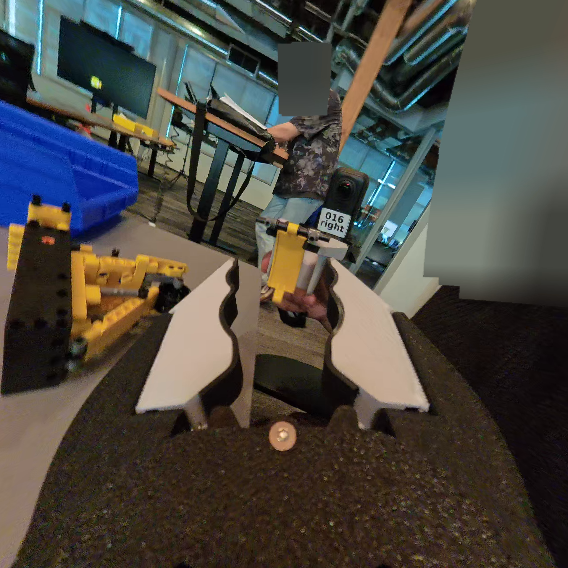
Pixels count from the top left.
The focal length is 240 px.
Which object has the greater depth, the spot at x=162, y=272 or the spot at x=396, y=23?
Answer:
The spot at x=396, y=23 is further.
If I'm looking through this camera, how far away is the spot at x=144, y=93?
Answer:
459.0 centimeters, roughly.
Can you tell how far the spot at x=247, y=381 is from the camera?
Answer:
Approximately 22.1 centimeters.
